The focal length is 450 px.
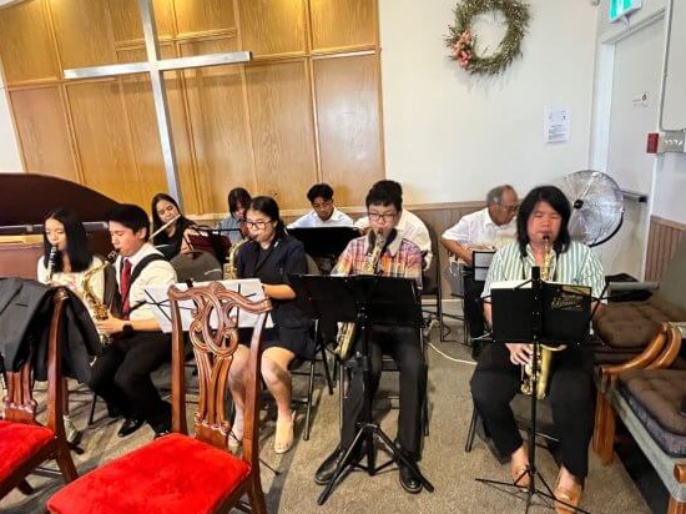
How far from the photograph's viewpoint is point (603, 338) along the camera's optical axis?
6.75 feet

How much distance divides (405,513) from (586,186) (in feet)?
6.84

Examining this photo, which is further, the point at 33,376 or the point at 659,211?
the point at 659,211

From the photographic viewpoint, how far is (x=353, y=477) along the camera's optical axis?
2.02 m

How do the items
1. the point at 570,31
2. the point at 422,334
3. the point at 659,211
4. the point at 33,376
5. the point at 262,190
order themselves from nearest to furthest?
the point at 33,376 < the point at 422,334 < the point at 659,211 < the point at 570,31 < the point at 262,190

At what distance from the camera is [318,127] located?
4098 mm

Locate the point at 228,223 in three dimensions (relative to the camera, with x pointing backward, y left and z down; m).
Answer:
(-3.91, 0.99, -0.29)

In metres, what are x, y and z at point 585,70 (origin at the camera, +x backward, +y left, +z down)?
(-3.60, -1.96, -1.50)

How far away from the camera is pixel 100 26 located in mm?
4258

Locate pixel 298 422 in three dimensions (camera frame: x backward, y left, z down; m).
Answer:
(-2.47, 0.24, 0.91)

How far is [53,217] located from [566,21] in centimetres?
387

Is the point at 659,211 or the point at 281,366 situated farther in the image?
the point at 659,211

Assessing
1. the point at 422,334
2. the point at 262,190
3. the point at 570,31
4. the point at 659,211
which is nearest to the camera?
the point at 422,334

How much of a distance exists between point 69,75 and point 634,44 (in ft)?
14.0

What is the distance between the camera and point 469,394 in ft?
8.69

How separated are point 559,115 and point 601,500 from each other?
299cm

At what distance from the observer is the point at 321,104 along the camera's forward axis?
4.05m

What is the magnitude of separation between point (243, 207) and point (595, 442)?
286 centimetres

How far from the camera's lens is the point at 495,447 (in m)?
2.08

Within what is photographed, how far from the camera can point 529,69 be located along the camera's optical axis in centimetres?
366

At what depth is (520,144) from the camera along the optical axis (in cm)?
383

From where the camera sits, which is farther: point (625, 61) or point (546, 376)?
point (625, 61)

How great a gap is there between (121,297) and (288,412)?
41.9 inches
